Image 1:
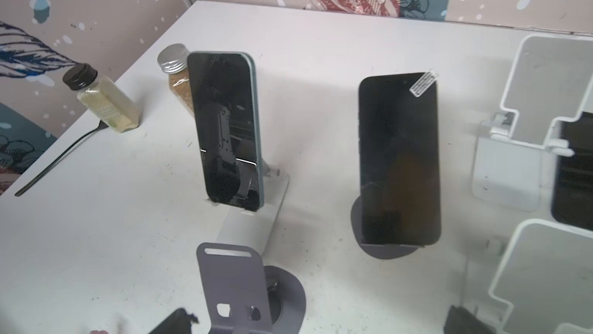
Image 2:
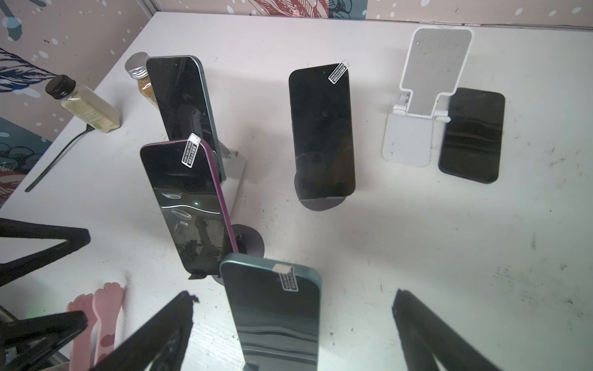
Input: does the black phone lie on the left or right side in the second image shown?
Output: Right.
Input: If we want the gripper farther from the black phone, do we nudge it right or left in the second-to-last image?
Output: Left.
